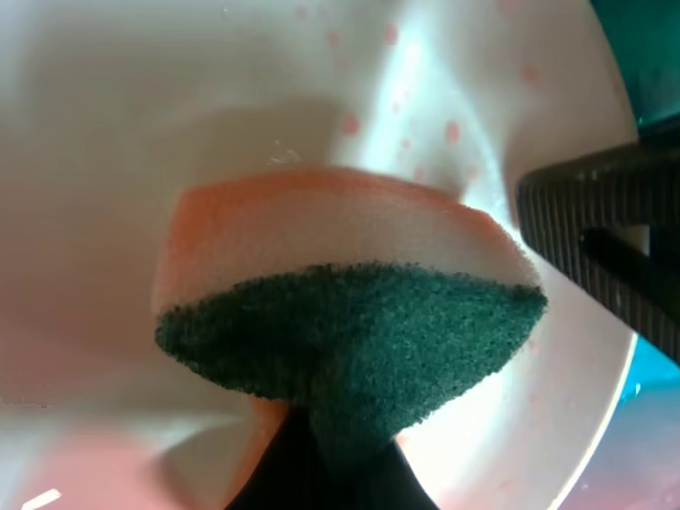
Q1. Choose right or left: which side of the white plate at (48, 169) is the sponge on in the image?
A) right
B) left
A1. A

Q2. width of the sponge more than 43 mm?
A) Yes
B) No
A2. A

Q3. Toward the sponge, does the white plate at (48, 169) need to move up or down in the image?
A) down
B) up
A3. A

